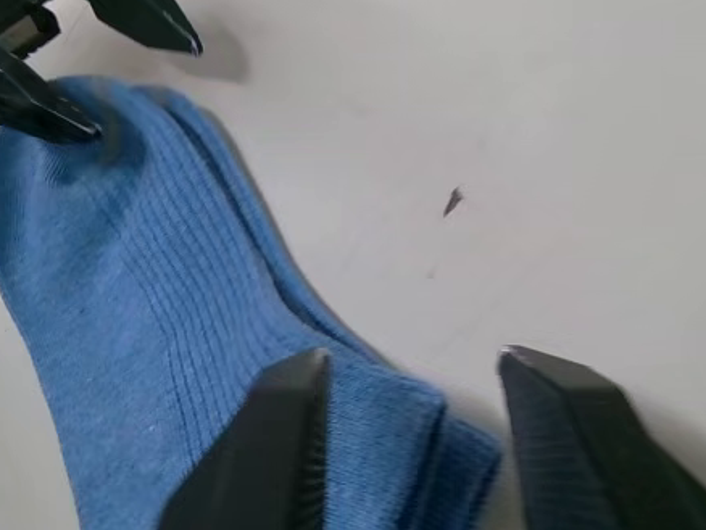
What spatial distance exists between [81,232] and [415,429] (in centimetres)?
14.3

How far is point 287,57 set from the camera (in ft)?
0.680

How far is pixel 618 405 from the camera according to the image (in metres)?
0.074

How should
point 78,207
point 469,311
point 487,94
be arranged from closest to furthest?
point 469,311, point 487,94, point 78,207

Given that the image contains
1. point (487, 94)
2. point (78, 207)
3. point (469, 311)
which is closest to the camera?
point (469, 311)

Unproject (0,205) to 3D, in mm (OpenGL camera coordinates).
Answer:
(-124, 21, -223)

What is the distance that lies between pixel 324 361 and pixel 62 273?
138mm

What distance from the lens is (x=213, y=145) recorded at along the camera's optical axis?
0.199m

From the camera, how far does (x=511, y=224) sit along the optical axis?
0.136 m

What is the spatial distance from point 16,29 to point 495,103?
180 millimetres

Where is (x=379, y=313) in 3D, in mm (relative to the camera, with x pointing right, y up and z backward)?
(6, -11, -145)

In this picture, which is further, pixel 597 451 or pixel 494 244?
pixel 494 244

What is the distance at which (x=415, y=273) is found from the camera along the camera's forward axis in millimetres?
144

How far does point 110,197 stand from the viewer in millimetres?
211

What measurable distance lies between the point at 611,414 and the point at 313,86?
0.147 meters

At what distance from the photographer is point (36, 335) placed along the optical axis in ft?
0.643

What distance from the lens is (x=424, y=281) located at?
0.142 m

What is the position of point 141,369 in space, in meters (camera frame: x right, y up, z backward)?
(-0.056, -0.028, -0.166)

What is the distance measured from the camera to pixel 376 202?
0.160 meters

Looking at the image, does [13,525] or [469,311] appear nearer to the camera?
[469,311]

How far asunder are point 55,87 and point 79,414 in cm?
13.0

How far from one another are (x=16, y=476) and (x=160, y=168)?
0.107 meters

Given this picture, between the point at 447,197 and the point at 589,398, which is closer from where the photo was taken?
the point at 589,398
